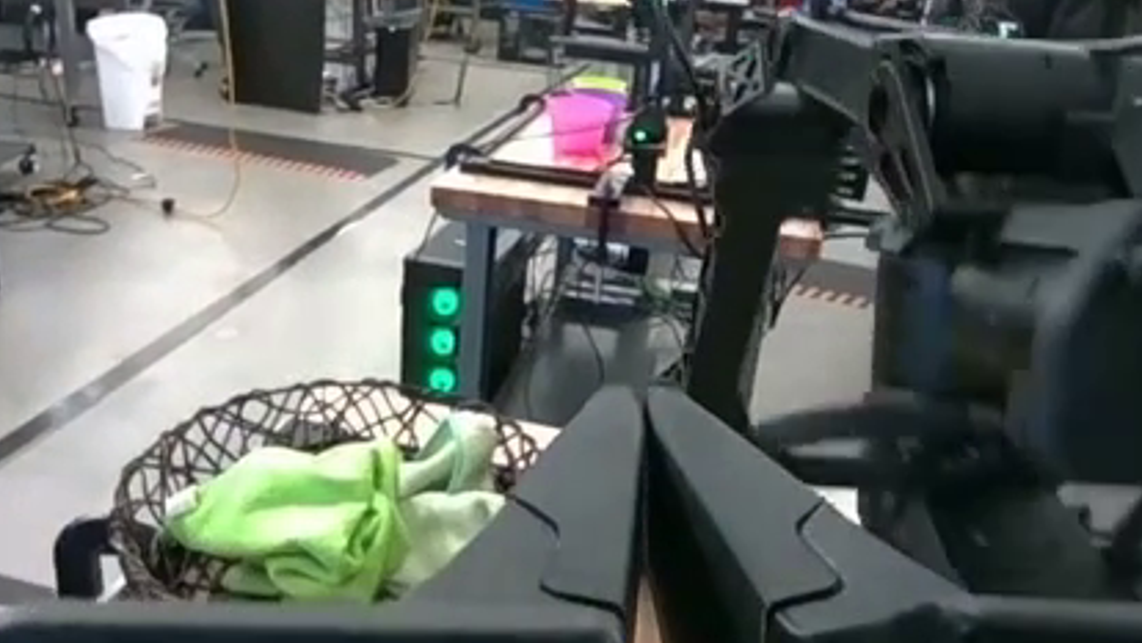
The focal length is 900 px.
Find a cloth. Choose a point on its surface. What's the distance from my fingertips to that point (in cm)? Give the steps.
Where the fingertips would meet: at (648, 434), depth ~ 11.0 cm
Cloth: at (343, 520), depth ~ 59.6 cm
Ahead = object depth - fingertip depth = 59.6 - 11.0 = 48.6 cm
Right of the fingertips ~ -15.9 cm
Down from the fingertips ~ 14.3 cm
Straight-line distance = sqrt(ahead**2 + right**2 + down**2) = sqrt(48.6**2 + (-15.9)**2 + 14.3**2) = 53.1 cm
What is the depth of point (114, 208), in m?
3.971
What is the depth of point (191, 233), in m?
3.813
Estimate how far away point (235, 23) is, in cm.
559.5
